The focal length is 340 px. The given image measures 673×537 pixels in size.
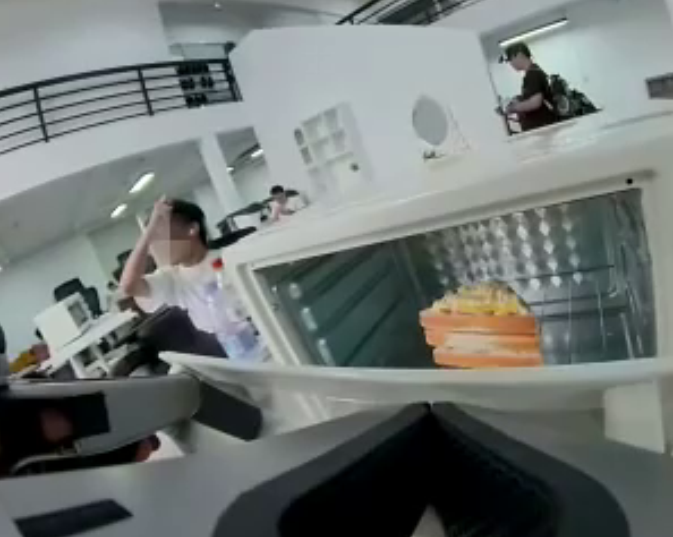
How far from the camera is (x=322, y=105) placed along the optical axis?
13.776 ft

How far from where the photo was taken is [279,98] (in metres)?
4.545

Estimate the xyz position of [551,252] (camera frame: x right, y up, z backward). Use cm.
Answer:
(26.6, 1.6, -36.7)

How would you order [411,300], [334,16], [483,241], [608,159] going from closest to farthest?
[608,159]
[483,241]
[411,300]
[334,16]

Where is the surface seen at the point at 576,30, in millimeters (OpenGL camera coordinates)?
(3190, 3385, -3252)

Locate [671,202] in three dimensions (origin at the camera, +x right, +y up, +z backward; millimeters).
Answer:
(152, 28, -105)

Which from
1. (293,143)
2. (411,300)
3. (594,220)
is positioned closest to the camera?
(594,220)

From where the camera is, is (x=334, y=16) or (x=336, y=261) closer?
(x=336, y=261)

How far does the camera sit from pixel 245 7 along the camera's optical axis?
5.099m

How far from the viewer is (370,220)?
8.46 inches

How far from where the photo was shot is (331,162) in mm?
4417

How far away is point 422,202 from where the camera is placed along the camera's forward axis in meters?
0.187

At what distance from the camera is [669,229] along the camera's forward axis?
0.364ft

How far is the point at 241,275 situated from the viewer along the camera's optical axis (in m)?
0.330

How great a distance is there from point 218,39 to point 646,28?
262.16 inches

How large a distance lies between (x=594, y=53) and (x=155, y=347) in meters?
5.582

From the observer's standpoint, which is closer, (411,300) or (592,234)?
(592,234)

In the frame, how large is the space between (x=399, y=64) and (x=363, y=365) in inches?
155.88

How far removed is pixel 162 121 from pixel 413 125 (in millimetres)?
3365

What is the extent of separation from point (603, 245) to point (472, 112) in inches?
138.40

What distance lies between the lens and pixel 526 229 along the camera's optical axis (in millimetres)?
377

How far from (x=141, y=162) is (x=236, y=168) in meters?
1.635

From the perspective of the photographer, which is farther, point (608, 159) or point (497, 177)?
point (497, 177)
